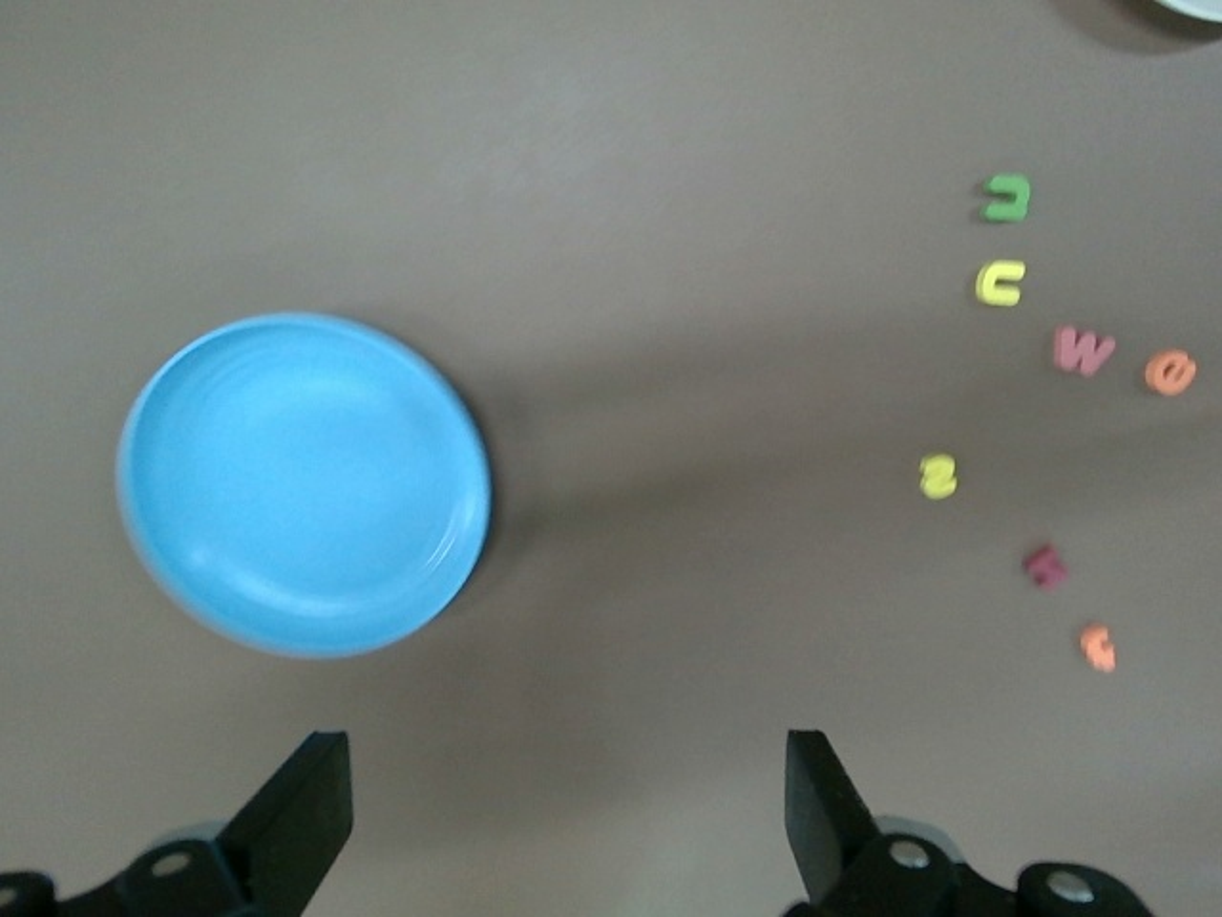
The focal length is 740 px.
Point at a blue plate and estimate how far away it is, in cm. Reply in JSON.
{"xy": [302, 476], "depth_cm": 42.2}
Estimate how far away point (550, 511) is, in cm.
44.8
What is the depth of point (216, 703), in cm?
46.6
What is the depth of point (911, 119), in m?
0.403
